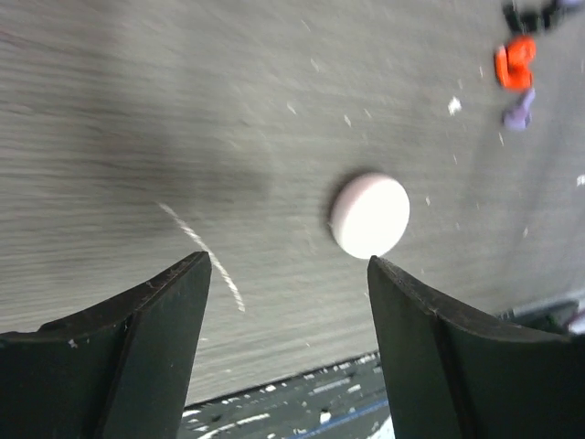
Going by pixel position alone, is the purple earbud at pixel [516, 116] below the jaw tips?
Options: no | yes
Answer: no
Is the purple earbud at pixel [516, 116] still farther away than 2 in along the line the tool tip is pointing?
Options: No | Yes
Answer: Yes
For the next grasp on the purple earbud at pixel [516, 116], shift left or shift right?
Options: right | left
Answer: right
